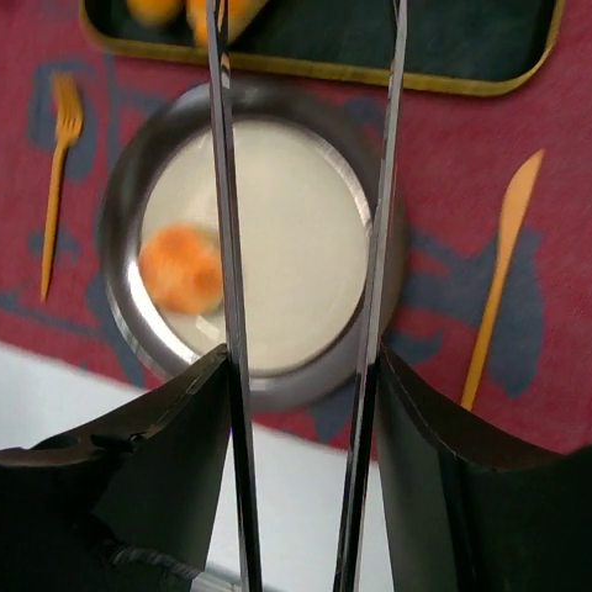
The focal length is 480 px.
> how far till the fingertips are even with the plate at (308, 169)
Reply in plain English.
Still 19.1 cm.
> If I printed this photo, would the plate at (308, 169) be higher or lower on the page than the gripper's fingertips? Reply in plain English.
The plate at (308, 169) is higher in the photo.
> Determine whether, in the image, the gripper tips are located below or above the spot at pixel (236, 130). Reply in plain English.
The gripper tips appear below the spot at pixel (236, 130) in the image.
